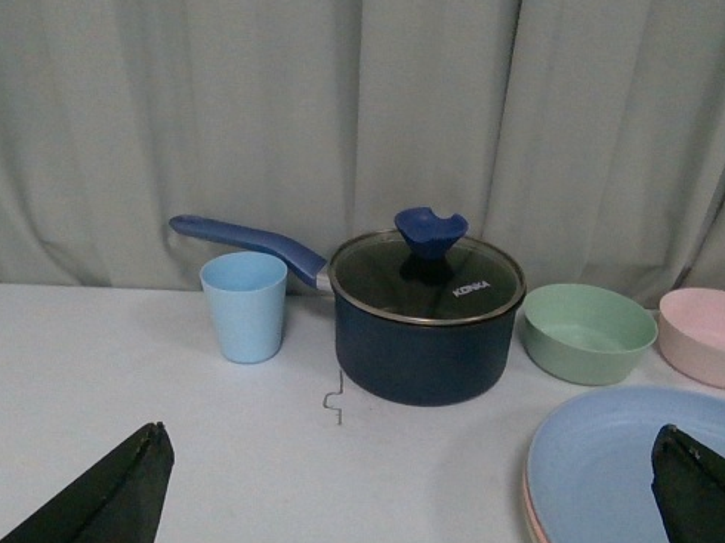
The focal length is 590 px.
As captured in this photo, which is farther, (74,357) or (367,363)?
(74,357)

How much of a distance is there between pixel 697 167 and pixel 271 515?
1.600 feet

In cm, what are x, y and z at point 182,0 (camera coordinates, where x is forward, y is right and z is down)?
(49.3, -14.8, -22.3)

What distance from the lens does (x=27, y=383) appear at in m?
0.512

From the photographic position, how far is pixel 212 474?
0.423 meters

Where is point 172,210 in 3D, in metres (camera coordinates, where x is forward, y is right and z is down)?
(0.592, -0.191, -0.061)

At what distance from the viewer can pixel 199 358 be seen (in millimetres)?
553

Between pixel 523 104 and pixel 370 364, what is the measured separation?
260 millimetres

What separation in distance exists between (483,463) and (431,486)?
48mm

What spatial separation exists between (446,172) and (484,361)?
0.610 feet

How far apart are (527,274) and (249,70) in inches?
13.46

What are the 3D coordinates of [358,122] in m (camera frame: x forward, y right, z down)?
(0.534, -0.004, -0.132)

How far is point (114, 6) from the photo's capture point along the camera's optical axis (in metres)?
0.481

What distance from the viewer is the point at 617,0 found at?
48.0cm

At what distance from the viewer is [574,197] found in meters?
0.573

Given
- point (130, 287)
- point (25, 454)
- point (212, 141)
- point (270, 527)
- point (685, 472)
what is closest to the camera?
point (685, 472)

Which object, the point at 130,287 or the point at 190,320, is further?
the point at 130,287

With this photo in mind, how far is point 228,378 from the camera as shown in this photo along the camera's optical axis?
0.529 meters

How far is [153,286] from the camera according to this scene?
653 millimetres

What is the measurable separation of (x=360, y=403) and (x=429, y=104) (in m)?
0.268

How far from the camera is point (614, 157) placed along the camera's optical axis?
1.847 ft

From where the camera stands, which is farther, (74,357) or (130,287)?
(130,287)

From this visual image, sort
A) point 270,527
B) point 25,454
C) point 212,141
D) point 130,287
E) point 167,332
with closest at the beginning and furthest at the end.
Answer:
point 270,527 < point 25,454 < point 212,141 < point 167,332 < point 130,287
